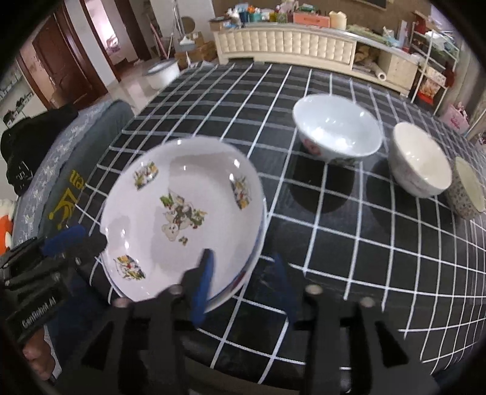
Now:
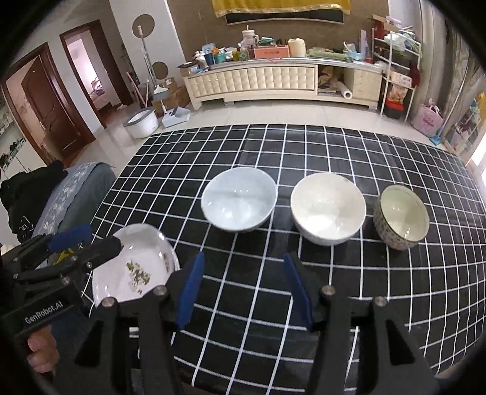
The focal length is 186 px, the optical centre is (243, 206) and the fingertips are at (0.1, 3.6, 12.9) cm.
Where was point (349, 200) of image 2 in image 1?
[431, 160]
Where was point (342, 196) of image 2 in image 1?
[425, 154]
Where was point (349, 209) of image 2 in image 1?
[431, 168]
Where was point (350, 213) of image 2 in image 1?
[432, 171]
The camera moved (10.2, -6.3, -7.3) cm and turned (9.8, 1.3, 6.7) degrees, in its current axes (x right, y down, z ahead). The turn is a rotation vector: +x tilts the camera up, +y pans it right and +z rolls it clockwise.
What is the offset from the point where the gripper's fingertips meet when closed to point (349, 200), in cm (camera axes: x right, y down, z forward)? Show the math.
Match in image 1: (431, 160)
Lens distortion: too large to triangulate
Depth ≈ 24.7 cm
Right of the camera ≈ 15.9 cm
Down from the camera ≈ -0.9 cm
From the fingertips = (right, down, depth) − fingertips = (15.9, -0.9, 24.7) − (0.1, 3.6, 12.9) = (15.8, -4.5, 11.8) cm
Would the fingertips close on that exact spot? no
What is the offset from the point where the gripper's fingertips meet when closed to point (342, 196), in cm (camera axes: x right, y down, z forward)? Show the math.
Match in image 1: (425, 154)
Lens distortion: too large to triangulate
Depth ≈ 25.7 cm
Right of the camera ≈ 15.2 cm
Down from the camera ≈ -1.5 cm
From the fingertips = (right, down, depth) − fingertips = (15.2, -1.5, 25.7) − (0.1, 3.6, 12.9) = (15.1, -5.1, 12.8) cm
Would the fingertips close on that exact spot? no
